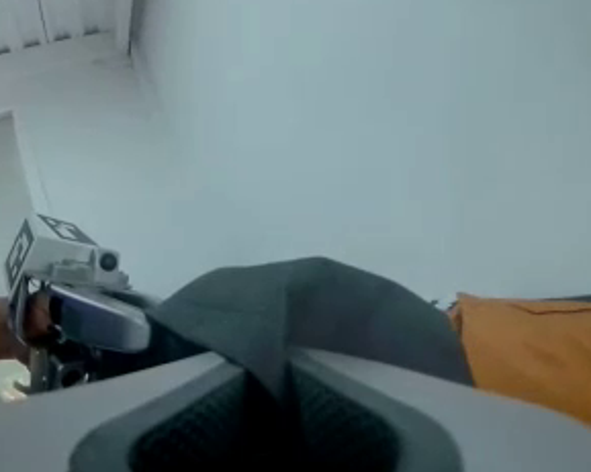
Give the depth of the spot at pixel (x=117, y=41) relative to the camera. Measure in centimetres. about 183.4 centimetres
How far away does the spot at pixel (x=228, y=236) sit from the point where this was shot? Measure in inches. about 68.7 inches
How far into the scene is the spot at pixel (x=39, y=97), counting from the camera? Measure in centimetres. about 166.6 centimetres
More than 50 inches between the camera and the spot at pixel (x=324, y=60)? no
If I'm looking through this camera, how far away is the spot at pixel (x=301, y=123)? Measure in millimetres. about 902 millimetres
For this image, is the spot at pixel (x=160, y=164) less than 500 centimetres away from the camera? yes
